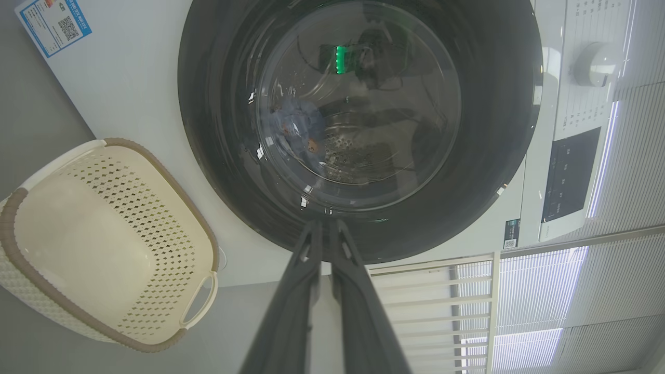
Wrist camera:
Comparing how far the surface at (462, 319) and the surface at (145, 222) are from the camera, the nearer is the surface at (145, 222).
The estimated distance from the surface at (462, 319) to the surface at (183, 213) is 186.4 cm.
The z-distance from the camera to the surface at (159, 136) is 40.6 cm.
